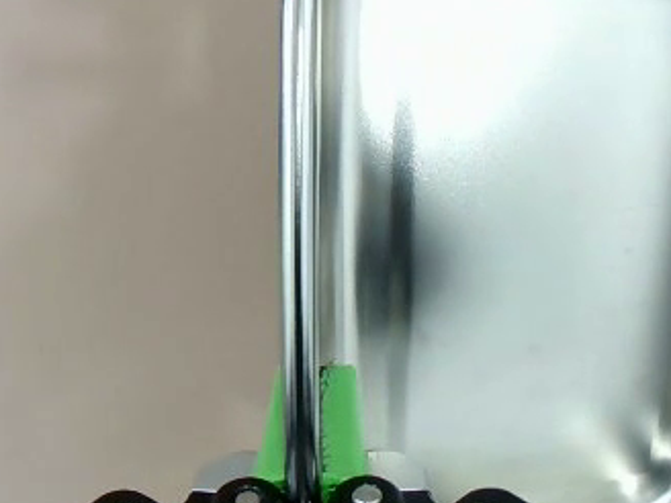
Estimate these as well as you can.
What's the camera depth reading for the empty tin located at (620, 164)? Looks like 0.238 m.
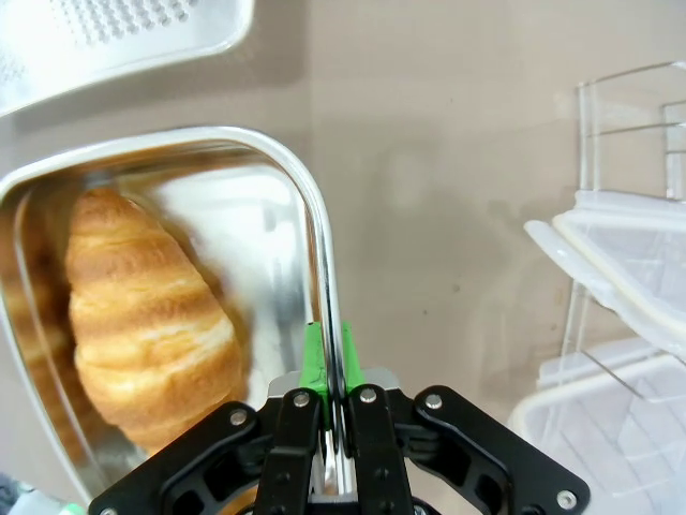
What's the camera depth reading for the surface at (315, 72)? Looks like 0.232 m.
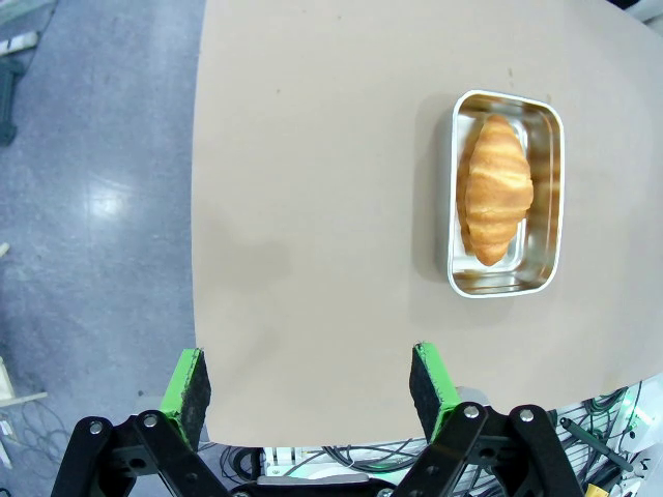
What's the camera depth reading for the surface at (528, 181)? Looks like 0.317 m.
